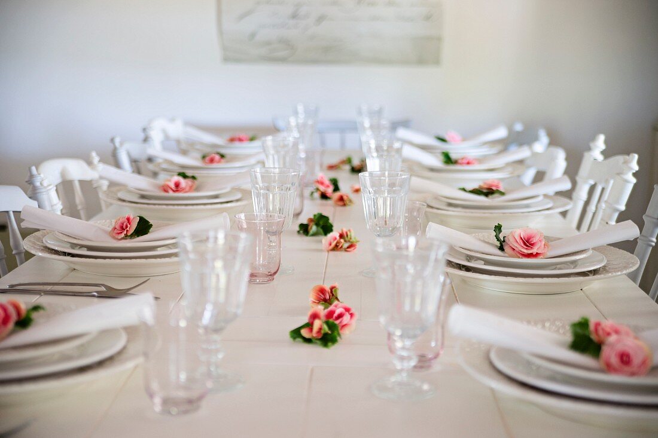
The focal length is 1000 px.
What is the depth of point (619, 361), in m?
1.149
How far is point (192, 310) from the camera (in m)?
1.202
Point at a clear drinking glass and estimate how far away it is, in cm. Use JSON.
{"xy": [407, 306], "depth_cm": 119.9}
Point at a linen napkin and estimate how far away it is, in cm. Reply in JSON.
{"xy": [103, 233], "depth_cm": 163.9}
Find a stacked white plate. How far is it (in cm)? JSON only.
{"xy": [539, 268], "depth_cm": 155.2}
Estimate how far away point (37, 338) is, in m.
1.194
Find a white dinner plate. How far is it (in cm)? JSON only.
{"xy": [531, 269], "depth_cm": 152.7}
